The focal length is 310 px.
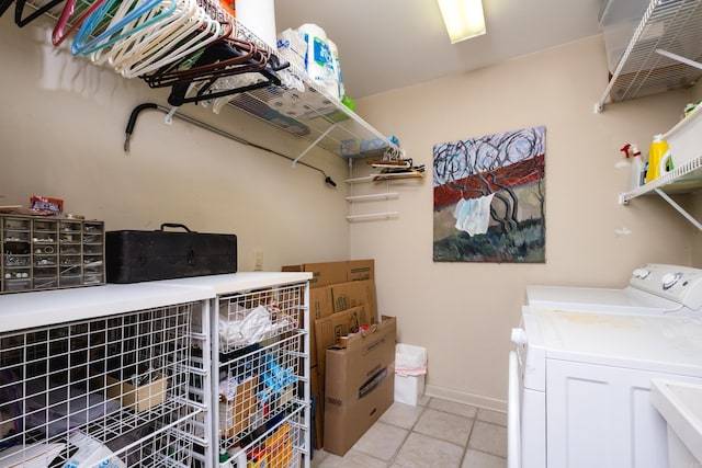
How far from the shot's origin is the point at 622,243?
1.89 m

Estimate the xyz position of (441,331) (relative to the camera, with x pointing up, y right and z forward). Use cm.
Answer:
(-75, 70, 241)

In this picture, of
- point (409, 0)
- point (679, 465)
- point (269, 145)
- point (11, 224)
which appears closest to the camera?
point (679, 465)

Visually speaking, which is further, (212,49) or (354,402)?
(354,402)

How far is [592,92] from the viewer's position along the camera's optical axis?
1.98m

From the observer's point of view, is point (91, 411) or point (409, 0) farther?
point (409, 0)

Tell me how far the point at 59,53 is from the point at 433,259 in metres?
2.29

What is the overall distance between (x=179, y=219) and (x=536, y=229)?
215cm

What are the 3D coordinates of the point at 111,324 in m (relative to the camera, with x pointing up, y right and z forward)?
(-0.31, -0.81, 1.05)

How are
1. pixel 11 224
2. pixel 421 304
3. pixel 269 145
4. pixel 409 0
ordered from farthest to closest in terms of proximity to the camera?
pixel 421 304, pixel 269 145, pixel 409 0, pixel 11 224

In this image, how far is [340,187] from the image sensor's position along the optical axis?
2744mm

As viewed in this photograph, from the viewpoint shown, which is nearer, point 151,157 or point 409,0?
point 151,157

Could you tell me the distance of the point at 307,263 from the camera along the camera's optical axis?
210 cm

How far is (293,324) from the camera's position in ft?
4.58

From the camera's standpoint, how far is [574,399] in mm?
794

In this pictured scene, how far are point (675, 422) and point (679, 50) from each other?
5.53ft

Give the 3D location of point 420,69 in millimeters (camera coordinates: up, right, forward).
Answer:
(1228, 520, 2334)

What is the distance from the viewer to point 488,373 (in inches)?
88.2

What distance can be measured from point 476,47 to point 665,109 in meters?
1.14

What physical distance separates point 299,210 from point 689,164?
1.95 meters

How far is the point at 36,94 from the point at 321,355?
1.67 metres

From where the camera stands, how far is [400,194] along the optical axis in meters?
2.62

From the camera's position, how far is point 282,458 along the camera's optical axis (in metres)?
1.30
